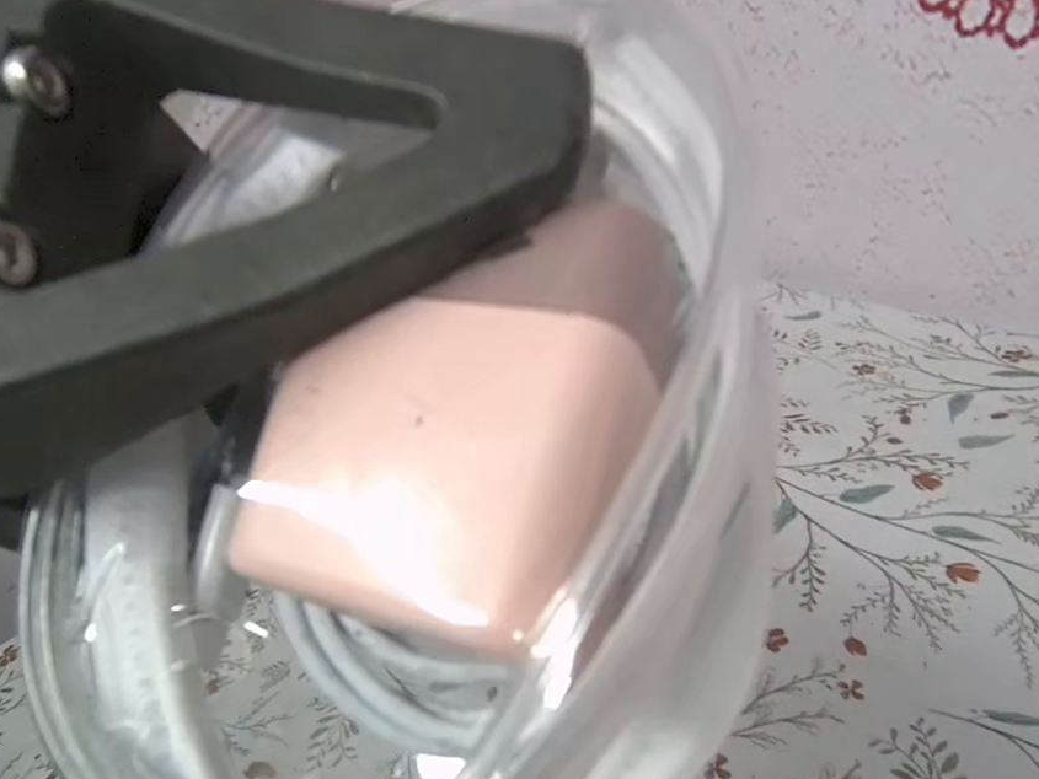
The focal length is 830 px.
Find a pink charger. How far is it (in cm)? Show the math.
Pixel: (455, 425)
Edge pixels: (380, 627), (527, 236)
Apparent size = √((527 - 380)² + (627 - 236)²) = 418 px
Actual size ≈ 4.4 cm
Depth = focal length · actual size / apparent size = 830 · 4.4 / 418 = 8.7 cm
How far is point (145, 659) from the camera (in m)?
0.101
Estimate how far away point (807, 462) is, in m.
0.528
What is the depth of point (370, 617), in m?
0.088
